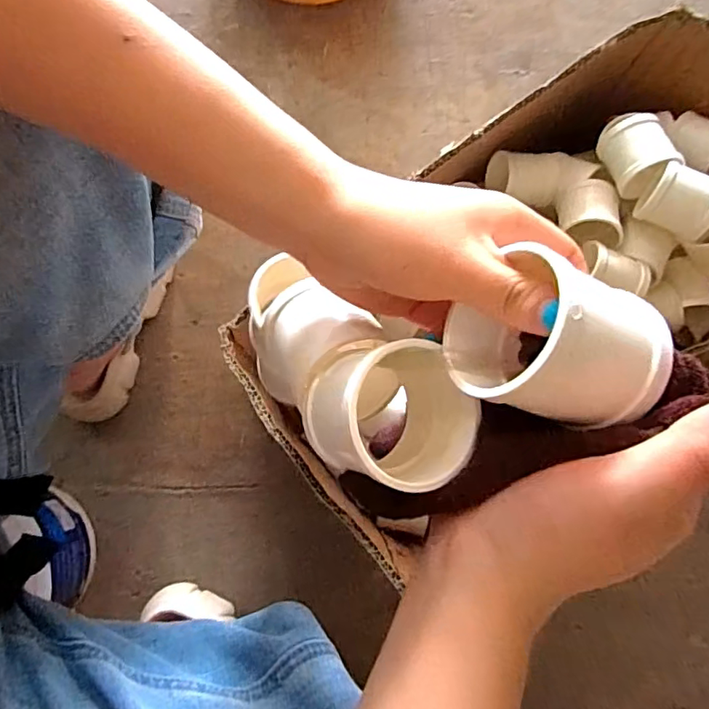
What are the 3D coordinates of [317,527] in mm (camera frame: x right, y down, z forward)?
(-46, 207, 663)

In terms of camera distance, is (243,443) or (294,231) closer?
(294,231)

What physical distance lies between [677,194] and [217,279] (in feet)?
1.758

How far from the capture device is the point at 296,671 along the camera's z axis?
31.3 centimetres

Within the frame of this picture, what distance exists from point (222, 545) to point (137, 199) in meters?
0.488

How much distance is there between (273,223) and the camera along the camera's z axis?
21.9 cm

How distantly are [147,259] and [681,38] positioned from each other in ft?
1.818

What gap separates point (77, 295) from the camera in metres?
0.288

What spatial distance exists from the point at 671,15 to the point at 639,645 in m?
0.713

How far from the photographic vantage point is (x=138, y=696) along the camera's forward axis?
1.005ft

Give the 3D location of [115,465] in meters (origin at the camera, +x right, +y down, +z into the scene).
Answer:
(-0.304, 0.139, 0.678)

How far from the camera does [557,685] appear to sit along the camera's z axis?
69.5 cm

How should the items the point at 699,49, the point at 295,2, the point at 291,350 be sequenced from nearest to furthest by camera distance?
the point at 291,350 → the point at 699,49 → the point at 295,2

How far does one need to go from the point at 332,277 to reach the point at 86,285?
15.6 cm

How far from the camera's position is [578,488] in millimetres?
180

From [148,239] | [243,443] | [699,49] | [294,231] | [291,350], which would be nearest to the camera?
[294,231]

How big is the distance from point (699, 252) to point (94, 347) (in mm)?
518

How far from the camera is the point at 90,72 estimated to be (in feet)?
0.693

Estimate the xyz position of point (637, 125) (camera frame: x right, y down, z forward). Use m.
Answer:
(0.260, -0.212, 0.497)

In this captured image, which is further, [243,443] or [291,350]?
[243,443]

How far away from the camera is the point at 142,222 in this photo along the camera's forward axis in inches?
12.26

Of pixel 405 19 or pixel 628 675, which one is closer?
pixel 628 675

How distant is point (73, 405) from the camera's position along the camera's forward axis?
24.39 inches
